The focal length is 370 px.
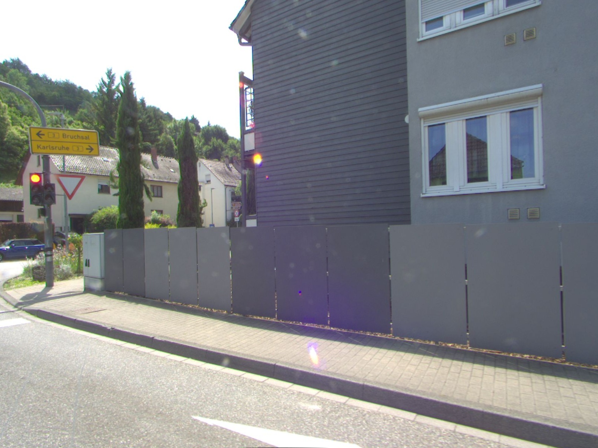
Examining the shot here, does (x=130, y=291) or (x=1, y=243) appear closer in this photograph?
(x=130, y=291)

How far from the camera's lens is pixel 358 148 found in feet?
27.8

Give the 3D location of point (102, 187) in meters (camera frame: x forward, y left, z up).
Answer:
(39.95, 21.95, 3.89)

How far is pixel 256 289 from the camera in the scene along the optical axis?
5890mm

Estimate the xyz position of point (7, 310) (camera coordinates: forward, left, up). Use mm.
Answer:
(7062, 5870, -1682)

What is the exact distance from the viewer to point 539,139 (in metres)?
5.78

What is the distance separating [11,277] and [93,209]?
84.0 feet

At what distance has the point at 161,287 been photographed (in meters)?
7.30

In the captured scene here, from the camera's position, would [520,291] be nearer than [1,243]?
Yes

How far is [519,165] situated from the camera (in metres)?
6.04

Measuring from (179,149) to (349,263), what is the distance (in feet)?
29.3

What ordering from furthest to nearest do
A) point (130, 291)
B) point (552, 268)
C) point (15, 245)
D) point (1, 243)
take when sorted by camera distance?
point (1, 243) → point (15, 245) → point (130, 291) → point (552, 268)

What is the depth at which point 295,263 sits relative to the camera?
556cm

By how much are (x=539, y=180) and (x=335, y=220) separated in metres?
4.11

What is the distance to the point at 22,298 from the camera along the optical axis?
26.9ft

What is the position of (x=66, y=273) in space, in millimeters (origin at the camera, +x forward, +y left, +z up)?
(11640, 7628, -1580)

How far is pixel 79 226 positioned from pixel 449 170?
37317 mm

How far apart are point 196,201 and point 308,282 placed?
25.7 ft

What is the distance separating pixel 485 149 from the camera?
6.43m

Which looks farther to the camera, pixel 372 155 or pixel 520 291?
pixel 372 155

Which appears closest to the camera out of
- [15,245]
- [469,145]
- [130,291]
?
[469,145]

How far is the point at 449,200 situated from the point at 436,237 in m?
2.03

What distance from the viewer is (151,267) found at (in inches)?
295
